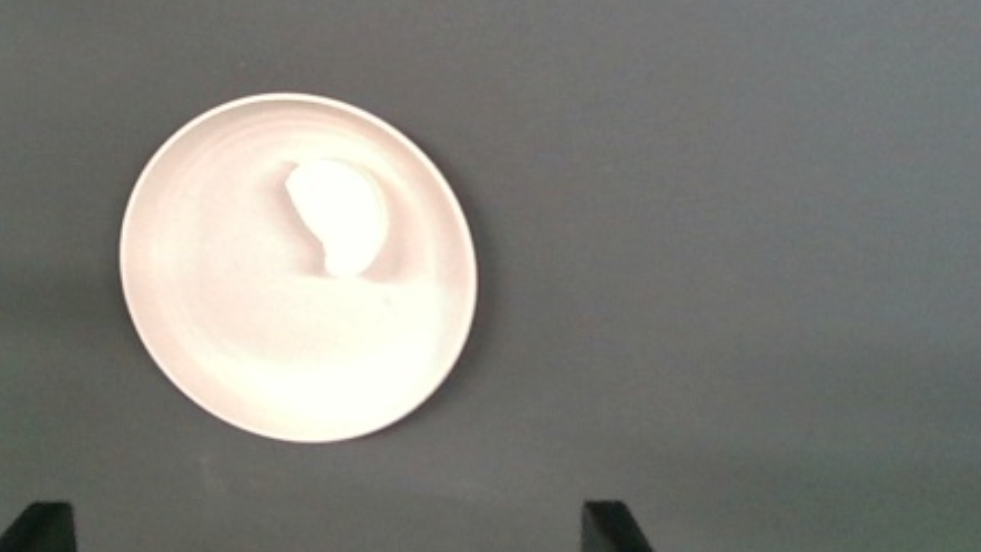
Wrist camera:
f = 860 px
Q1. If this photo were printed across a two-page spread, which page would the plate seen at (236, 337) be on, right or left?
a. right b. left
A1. b

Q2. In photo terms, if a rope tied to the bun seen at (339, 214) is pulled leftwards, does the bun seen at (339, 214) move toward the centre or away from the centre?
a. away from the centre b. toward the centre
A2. a

